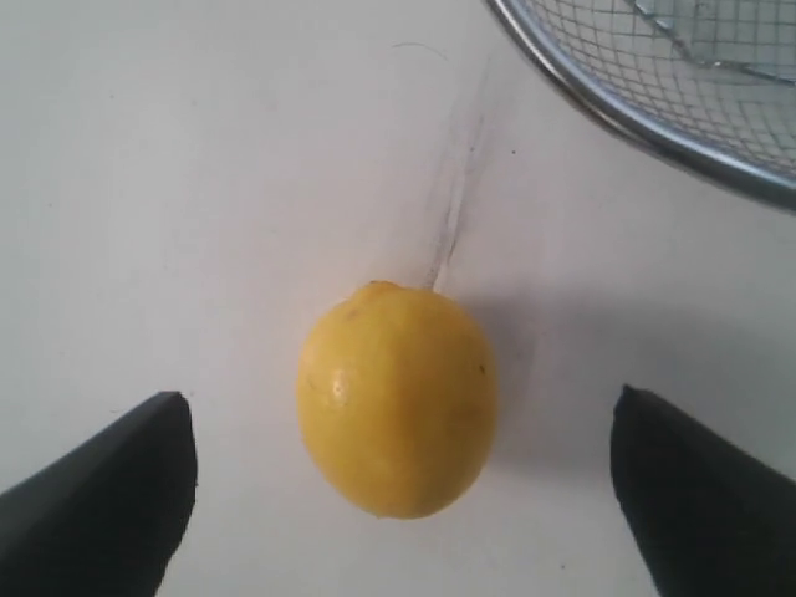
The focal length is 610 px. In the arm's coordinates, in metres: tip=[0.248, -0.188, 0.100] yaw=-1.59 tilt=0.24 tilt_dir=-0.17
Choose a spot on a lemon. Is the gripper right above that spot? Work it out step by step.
Lemon: pixel (399, 398)
Where the gripper would land: (398, 386)
Offset right in the image ≈ 0.000 m
Offset up in the image ≈ -0.002 m
Image right, in the arm's axes = (cos(yaw), sin(yaw)) = (cos(-1.59), sin(-1.59)) = (-0.019, -1.000)
Image up, in the arm's axes = (-sin(yaw), cos(yaw)) = (1.000, -0.019)
Move = offset right · image right + offset up · image up = 0.000 · (-0.019, -1.000) + (-0.002) · (1.000, -0.019) = (-0.002, 0.000) m
Goal = tip + move = (0.248, -0.188) + (-0.002, 0.000) = (0.246, -0.188) m
Distance to move = √((-0.002)² + 0.000²) = 0.002 m
Lined up (within 0.02 m)? 0.002 < 0.02, so yes
